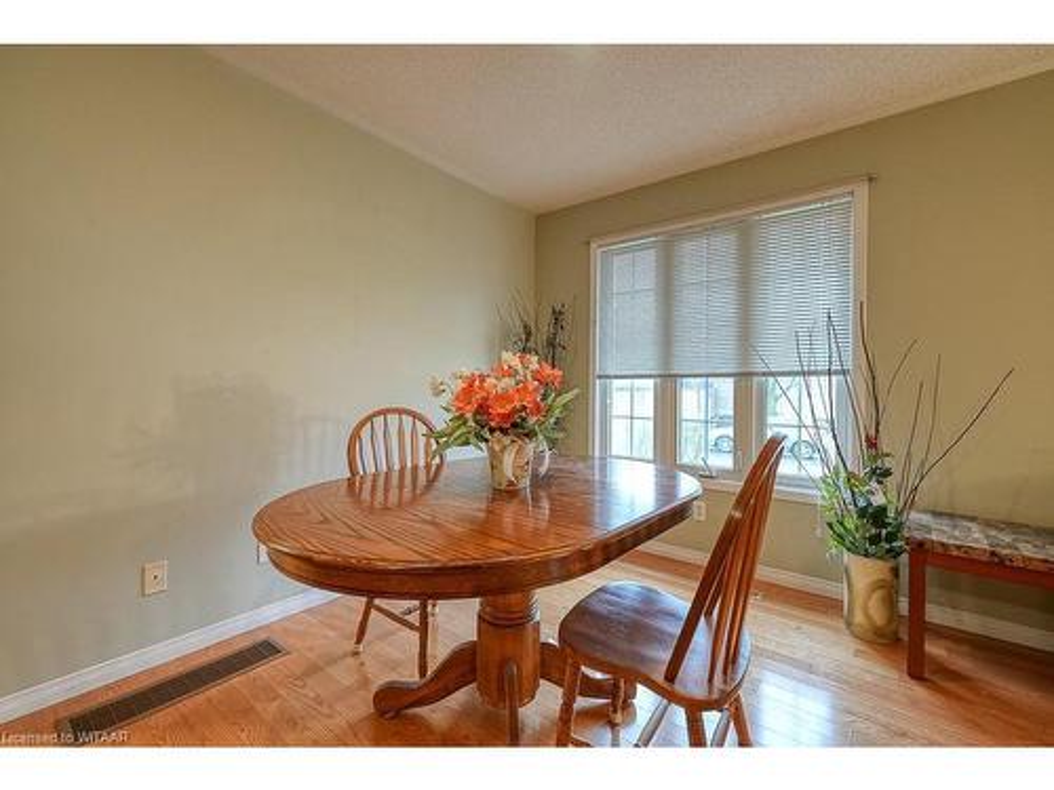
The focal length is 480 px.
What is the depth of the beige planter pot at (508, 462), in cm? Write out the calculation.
Endpoints: (509, 435), (509, 491)
Physical span: about 16.4 cm
Span in pixels = 491 - 435 = 56 px
Depth = focal length * physical span / span in pixels = 480 * 16.4 / 56 = 140.6 cm
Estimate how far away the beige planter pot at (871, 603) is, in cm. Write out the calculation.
Endpoints: (869, 557), (871, 642)
Physical span: about 34.9 cm
Span in pixels = sqrt((871 - 869)^2 + (642 - 557)^2) = 85 px
Depth = focal length * physical span / span in pixels = 480 * 34.9 / 85 = 197.1 cm
